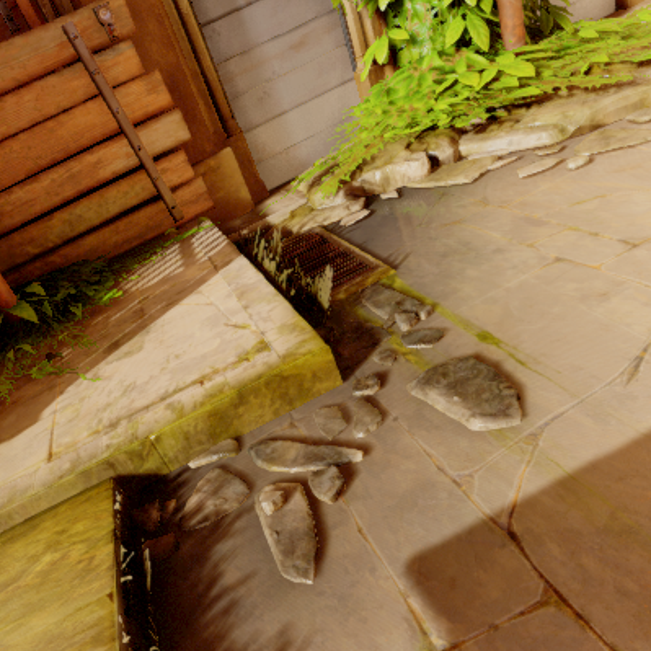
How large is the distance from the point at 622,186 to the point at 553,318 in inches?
44.8

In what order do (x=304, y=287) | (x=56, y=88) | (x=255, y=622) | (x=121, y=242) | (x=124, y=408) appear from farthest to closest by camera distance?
1. (x=121, y=242)
2. (x=56, y=88)
3. (x=304, y=287)
4. (x=124, y=408)
5. (x=255, y=622)

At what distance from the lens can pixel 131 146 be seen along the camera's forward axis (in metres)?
3.88

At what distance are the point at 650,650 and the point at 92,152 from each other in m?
4.08

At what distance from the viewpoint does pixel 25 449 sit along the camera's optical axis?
83.3 inches

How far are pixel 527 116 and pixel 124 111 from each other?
280cm

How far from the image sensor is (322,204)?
3.87 metres

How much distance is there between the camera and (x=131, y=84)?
3771mm

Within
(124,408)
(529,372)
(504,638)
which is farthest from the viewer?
(124,408)

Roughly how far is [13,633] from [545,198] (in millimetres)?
3079

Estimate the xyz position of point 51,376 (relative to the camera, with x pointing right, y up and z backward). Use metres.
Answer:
(-1.51, -0.28, -2.67)

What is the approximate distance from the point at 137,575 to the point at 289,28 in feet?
14.3

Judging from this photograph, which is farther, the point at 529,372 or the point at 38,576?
the point at 529,372

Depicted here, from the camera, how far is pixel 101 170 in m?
3.85

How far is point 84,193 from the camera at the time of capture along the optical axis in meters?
4.21

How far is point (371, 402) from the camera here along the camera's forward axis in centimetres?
202

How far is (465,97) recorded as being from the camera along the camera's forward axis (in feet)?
13.6

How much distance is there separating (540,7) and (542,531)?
4940 millimetres

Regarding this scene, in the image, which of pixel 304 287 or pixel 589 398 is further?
pixel 304 287

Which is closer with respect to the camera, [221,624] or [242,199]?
[221,624]

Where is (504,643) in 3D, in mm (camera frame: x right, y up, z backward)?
(394, -717, -1188)

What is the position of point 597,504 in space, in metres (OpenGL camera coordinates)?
(0.69, -0.47, -1.42)

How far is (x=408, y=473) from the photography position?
5.50ft
